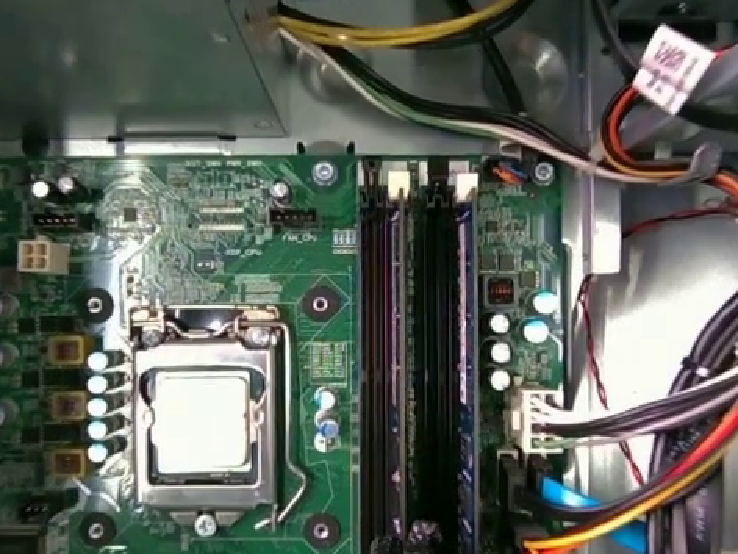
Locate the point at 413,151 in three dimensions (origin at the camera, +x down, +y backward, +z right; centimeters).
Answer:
(-4.3, -21.9, 1.5)

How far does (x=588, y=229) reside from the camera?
0.706ft

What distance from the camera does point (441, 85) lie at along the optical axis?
22.2 centimetres

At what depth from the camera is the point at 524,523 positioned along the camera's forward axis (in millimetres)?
184

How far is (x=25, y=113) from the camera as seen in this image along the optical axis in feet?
0.636

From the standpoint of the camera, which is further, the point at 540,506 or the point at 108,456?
the point at 108,456

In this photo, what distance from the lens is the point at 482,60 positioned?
22.3cm

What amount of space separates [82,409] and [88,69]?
10.4 centimetres

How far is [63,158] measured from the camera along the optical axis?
209mm

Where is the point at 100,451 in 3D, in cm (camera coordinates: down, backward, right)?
(5.6, -19.5, -8.7)

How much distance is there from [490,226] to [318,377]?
7.7cm

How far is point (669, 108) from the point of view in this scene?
0.151 metres

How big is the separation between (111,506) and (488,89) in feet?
0.631

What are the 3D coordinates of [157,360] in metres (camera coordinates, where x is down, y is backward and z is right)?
(0.027, -0.200, -0.069)

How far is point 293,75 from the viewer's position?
22.2 cm

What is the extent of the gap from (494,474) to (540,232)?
0.081 m

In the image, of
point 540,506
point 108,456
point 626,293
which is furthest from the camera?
point 626,293

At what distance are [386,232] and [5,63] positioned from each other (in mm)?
114

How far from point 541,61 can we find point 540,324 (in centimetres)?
9.4

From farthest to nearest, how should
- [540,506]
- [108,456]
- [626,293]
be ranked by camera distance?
[626,293] → [108,456] → [540,506]

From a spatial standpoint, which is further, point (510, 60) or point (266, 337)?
point (510, 60)

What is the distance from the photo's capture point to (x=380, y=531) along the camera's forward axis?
0.194 meters
